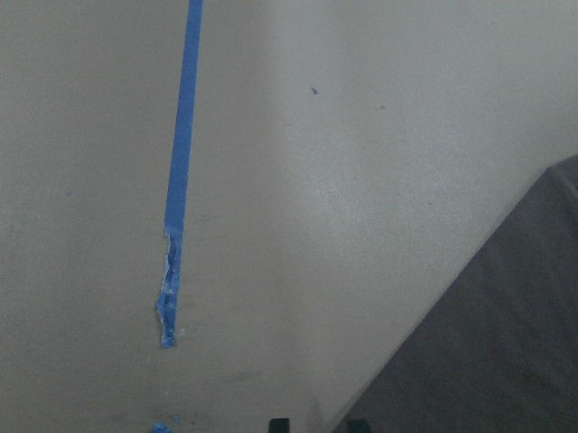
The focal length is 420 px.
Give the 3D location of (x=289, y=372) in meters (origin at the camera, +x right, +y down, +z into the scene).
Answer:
(0.000, 0.067, 0.183)

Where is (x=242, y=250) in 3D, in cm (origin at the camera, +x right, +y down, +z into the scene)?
(-2.3, 1.6, 21.0)

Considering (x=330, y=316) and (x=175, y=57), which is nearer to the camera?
(x=330, y=316)

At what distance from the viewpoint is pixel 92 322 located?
0.19 meters

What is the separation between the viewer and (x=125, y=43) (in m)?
0.28

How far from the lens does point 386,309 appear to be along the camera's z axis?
198 mm

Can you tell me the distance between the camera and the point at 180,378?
0.590 feet

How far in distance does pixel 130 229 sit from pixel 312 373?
114 millimetres

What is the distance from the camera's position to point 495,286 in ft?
0.68

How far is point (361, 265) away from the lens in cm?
20.9

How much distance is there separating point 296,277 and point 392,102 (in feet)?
0.43

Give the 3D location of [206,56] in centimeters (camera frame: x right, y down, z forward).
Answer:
(-5.5, -10.7, 27.6)

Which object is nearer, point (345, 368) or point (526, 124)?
point (345, 368)

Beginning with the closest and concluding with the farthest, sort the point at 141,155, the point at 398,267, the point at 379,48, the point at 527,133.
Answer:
the point at 398,267 → the point at 141,155 → the point at 527,133 → the point at 379,48

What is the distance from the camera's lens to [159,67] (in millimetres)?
269

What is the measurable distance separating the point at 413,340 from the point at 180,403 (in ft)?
0.35

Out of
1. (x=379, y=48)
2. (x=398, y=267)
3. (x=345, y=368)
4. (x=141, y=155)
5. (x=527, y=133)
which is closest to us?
(x=345, y=368)

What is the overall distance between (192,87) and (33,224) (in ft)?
0.40

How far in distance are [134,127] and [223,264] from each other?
4.06 inches

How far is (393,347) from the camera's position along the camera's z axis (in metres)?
0.19

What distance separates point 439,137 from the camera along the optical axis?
9.89 inches

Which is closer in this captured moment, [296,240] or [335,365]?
[335,365]

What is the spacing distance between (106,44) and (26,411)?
8.75 inches
